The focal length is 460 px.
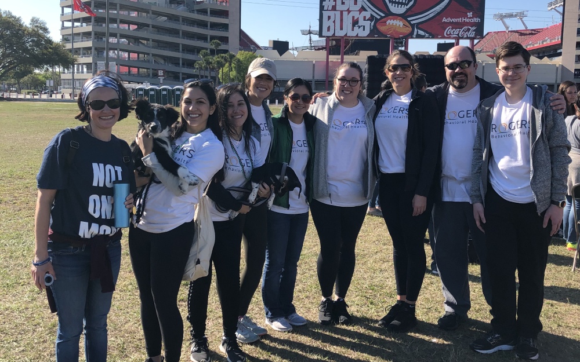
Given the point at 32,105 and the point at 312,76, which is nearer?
the point at 32,105

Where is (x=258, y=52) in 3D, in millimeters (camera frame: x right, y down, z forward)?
(-5438, -22463, 79812)

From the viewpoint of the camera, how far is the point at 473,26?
42.3 m

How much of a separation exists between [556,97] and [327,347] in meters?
2.50

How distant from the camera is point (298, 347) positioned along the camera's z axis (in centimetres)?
354

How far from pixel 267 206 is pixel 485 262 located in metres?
1.94

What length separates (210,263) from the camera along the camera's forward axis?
3.18 m

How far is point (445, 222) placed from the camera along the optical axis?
3875mm

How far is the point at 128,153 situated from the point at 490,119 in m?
2.63

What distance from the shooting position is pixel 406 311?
12.7 feet

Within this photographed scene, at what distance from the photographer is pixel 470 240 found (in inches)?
225

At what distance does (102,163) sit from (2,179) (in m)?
8.29

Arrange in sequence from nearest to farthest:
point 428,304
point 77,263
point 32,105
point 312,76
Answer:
point 77,263 < point 428,304 < point 32,105 < point 312,76

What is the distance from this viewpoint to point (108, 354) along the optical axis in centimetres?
338

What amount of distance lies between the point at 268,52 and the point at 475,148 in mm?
77352

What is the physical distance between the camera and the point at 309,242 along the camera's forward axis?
6.25m

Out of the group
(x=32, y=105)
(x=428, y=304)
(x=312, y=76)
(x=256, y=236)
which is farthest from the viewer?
(x=312, y=76)

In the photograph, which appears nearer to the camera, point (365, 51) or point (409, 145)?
point (409, 145)

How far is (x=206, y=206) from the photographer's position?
295cm

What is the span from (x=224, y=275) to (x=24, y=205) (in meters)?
5.82

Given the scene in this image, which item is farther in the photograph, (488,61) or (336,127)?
(488,61)

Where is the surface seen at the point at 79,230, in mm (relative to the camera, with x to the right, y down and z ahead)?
(-1128, 268, 2443)

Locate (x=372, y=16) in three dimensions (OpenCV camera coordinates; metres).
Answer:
(7.45, -14.95, 41.34)
